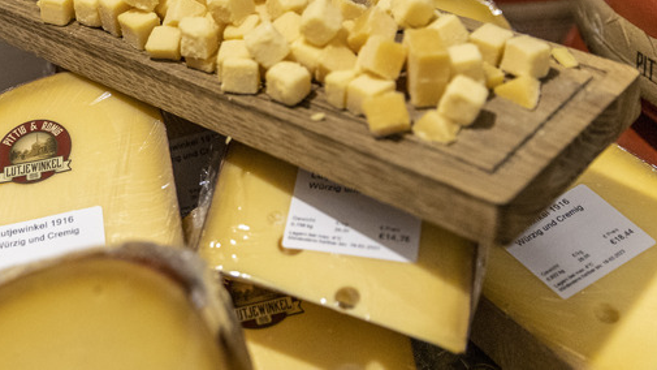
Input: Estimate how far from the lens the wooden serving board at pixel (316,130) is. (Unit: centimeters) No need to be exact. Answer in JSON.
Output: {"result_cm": 55}
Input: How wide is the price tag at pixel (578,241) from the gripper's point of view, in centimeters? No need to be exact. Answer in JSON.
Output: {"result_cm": 5}
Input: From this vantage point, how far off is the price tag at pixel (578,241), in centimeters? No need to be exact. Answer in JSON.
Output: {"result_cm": 60}
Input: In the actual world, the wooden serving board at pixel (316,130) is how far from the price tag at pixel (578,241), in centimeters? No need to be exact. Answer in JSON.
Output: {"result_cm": 17}
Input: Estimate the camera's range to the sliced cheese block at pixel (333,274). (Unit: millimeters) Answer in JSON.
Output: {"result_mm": 563}
